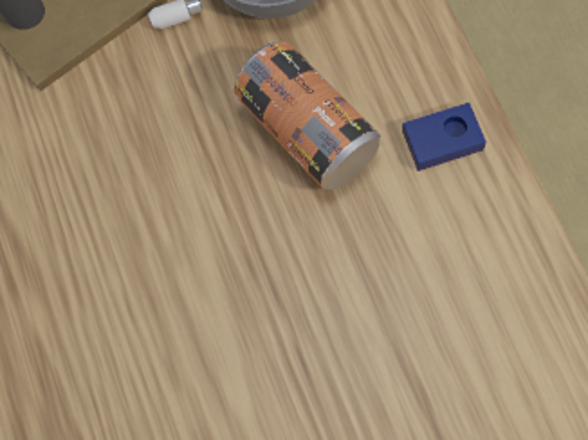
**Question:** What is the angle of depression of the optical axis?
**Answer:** 70 degrees.

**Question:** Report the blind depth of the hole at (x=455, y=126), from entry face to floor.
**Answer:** 1cm.

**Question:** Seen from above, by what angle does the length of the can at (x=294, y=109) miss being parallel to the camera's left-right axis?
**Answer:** 49 degrees.

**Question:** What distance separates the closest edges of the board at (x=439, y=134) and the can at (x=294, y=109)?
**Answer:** 3cm.

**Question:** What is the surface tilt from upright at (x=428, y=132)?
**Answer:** 90 degrees.

